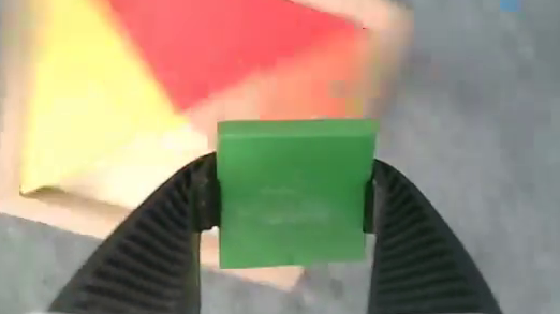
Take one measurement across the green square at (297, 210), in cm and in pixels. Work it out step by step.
Actual size ≈ 3.9 cm
Edge pixels: (296, 120), (299, 264)
Apparent size = √((299 - 296)² + (264 - 120)²) = 144 px
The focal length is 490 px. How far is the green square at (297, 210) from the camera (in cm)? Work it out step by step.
Depth = focal length × actual size / apparent size = 490 × 3.9 / 144 = 13.3 cm
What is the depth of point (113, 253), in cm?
9.2
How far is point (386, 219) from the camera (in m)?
0.106
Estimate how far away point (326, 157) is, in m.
0.122
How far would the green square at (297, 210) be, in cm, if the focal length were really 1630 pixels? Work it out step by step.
Depth = focal length × actual size / apparent size = 1630 × 3.9 / 144 = 44.1 cm
